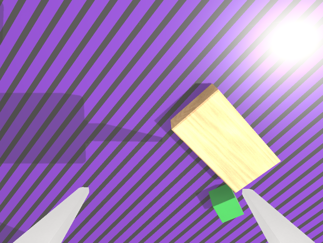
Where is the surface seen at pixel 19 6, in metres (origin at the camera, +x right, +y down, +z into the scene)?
(-0.104, -0.084, 0.165)

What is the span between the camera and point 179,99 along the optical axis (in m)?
0.19

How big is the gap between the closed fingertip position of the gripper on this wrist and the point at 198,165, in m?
0.09

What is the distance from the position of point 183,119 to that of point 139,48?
0.07m

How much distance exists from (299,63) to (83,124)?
186 millimetres

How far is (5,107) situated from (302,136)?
26.1 centimetres

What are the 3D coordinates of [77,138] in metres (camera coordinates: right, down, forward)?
(-0.076, 0.015, 0.203)

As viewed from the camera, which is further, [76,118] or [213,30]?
[76,118]

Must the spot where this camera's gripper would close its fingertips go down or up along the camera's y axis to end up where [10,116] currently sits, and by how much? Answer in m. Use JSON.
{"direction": "up", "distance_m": 0.044}

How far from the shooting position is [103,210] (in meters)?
0.23

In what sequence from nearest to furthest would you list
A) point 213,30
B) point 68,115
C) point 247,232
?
point 213,30
point 68,115
point 247,232

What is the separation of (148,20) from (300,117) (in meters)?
0.15

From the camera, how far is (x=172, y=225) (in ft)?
0.78

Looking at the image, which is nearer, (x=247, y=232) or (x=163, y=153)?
(x=163, y=153)

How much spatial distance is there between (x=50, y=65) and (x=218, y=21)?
0.14 meters

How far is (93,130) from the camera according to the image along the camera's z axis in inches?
7.89

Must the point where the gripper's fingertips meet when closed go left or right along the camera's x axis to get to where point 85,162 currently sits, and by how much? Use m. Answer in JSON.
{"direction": "left", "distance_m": 0.074}

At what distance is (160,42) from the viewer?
0.17 meters

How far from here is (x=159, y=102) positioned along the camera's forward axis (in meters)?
0.19

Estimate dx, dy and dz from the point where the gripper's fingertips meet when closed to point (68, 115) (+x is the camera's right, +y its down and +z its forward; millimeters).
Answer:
(-83, -45, 66)

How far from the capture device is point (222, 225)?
238 millimetres

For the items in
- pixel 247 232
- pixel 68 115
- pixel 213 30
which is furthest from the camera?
pixel 247 232

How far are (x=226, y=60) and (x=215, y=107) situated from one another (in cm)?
4.1

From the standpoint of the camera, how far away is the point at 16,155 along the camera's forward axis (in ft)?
0.69

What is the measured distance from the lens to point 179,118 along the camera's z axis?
0.591 feet

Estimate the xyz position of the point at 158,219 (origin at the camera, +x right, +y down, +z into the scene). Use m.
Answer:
(-0.003, 0.102, 0.236)

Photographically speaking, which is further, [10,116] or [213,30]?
[10,116]
